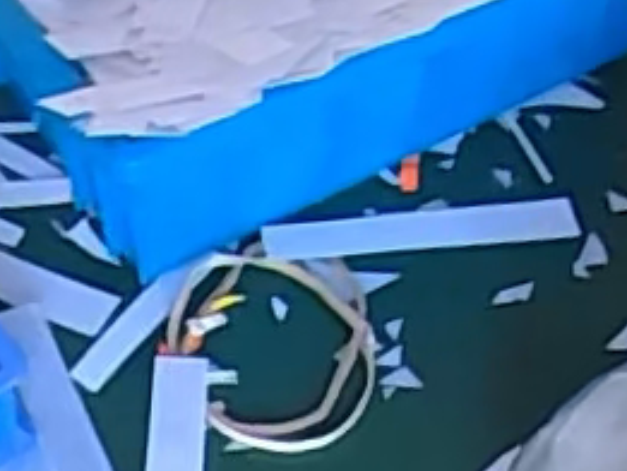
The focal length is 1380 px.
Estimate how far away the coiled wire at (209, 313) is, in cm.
52.1
